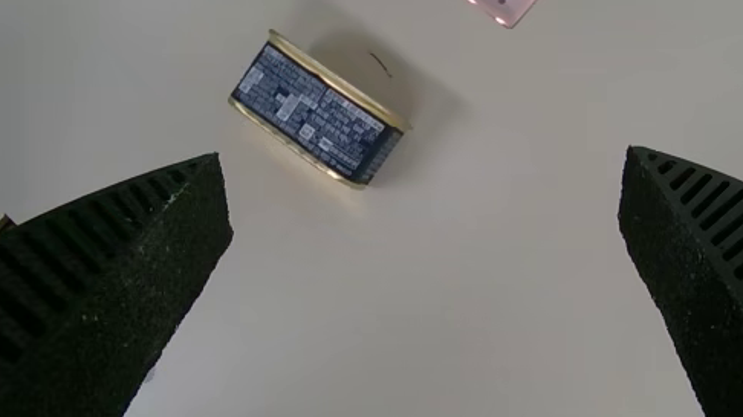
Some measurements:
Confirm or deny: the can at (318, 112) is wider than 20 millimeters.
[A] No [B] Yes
B
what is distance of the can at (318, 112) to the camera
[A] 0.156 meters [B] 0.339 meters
B
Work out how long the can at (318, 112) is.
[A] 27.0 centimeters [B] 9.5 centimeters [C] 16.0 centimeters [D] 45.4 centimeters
B
